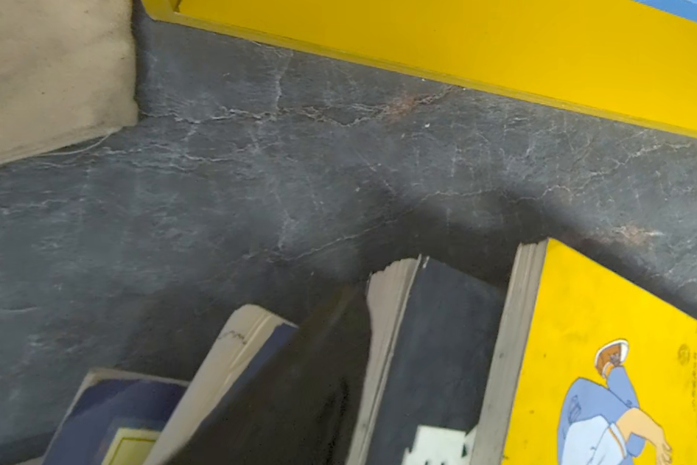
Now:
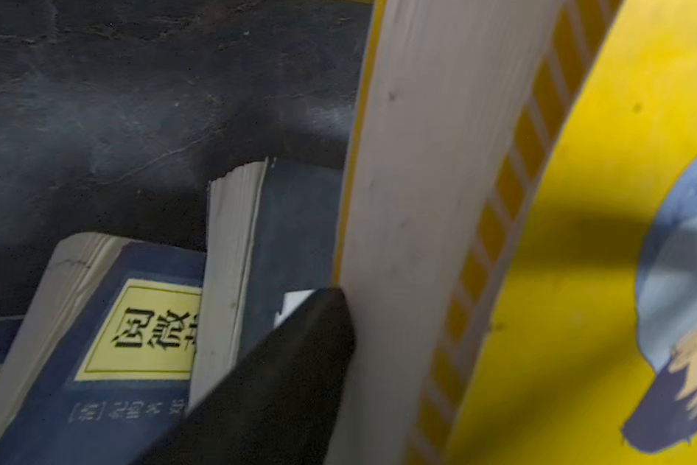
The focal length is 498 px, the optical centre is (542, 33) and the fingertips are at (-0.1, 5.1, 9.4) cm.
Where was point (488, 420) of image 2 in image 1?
out of view
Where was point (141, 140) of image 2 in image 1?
[323, 221]
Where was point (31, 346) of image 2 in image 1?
[185, 419]
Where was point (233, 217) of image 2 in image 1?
[381, 318]
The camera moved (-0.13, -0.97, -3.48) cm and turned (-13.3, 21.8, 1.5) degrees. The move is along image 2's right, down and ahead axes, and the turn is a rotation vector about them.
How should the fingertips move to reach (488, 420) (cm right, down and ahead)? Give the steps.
Same point in image 1: out of view, so can't triangulate
Estimated depth ~ 7.7 cm
Right of the camera ~ -0.8 cm
Down from the camera ~ 5.6 cm
From the fingertips = (right, down, depth) - fingertips = (-0.8, 5.6, 7.7) - (-0.1, 5.1, 9.4) = (-0.7, 0.5, -1.7) cm
Would the fingertips close on that exact spot? yes
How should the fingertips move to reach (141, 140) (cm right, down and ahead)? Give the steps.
Same point in image 1: (323, 221)
Lens distortion: small
Corrected for the turn = (323, 221) rotated by (13.3, -21.8, -1.5) degrees = (69, 140)
Parallax in x = 69 - 141 = -72 px
Pixels from centre = 69 - 542 = -473 px
Depth = (focal length * move right - pixels from centre * move ahead) / parallax = (498 * (-0.13) - (-473) * (-3.48)) / (-72) = (-64.74 - 1646.04) / (-72) = -1710.78 / (-72) = 23.8 cm
Right of the camera ~ -19.3 cm
Down from the camera ~ 4.8 cm
From the fingertips = (right, down, depth) - fingertips = (-19.3, 4.8, 23.8) - (-0.1, 5.1, 9.4) = (-19.2, -0.3, 14.4) cm
Would the fingertips close on that exact spot? no
